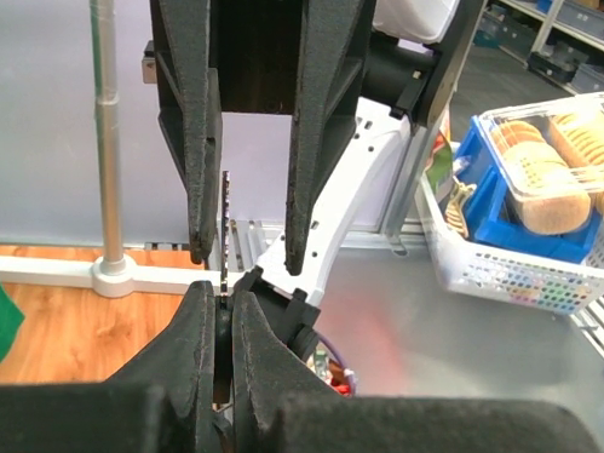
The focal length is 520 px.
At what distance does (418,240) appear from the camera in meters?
0.88

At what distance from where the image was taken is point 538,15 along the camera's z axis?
478.0 centimetres

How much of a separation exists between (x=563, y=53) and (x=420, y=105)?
15.542ft

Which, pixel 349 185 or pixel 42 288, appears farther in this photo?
pixel 42 288

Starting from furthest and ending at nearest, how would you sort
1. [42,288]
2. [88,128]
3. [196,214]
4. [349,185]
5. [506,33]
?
[506,33] > [88,128] > [42,288] > [349,185] > [196,214]

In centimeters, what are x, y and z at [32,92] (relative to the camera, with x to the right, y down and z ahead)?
(-34.5, -17.2, 62.9)

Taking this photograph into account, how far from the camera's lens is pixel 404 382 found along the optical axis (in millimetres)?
629

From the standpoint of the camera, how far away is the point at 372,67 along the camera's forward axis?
0.49m

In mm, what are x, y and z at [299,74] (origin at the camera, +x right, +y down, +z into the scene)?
(-1, -39, 135)

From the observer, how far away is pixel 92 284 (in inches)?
24.95

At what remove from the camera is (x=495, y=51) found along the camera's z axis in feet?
16.76

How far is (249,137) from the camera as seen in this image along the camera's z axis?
747 mm

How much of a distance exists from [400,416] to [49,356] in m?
0.60

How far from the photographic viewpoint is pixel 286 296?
0.47 meters

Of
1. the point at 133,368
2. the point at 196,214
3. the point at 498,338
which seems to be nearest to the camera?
the point at 133,368

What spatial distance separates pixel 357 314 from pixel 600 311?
365mm

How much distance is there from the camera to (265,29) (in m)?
0.17

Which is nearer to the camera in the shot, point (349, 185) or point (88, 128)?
point (349, 185)

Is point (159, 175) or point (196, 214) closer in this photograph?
point (196, 214)

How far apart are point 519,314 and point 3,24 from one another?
775 millimetres

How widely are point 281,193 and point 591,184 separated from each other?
406 millimetres

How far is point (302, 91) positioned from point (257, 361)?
0.07 meters

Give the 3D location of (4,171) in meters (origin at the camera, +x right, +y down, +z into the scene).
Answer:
(-0.417, -0.078, 0.683)
